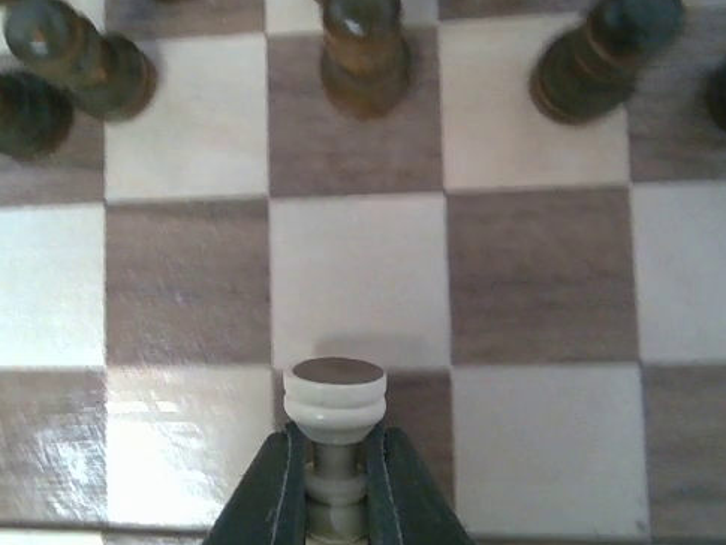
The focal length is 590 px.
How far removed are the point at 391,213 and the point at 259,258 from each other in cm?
2.4

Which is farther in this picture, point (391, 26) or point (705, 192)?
point (705, 192)

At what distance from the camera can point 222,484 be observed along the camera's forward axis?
101mm

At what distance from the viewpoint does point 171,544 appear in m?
0.101

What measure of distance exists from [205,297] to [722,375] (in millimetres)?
87

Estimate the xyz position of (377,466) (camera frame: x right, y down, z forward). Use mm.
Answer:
(2, 25, 77)

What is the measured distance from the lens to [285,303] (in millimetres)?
102

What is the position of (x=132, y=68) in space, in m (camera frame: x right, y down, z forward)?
(-0.039, -0.035, 0.096)

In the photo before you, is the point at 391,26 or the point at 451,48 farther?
the point at 451,48

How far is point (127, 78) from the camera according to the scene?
95mm

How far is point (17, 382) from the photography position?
10.3 cm

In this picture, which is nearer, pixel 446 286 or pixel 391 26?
pixel 391 26

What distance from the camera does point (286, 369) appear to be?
10.1 cm

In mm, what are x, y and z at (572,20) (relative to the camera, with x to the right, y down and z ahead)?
(36, -43, 102)

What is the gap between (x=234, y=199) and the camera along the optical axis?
0.337 ft

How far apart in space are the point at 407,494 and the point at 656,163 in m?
0.069

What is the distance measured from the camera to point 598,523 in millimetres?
99

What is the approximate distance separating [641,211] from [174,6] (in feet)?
0.294

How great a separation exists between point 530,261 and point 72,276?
81 millimetres

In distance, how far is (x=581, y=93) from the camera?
9.1 centimetres

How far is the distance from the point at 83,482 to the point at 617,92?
0.110m
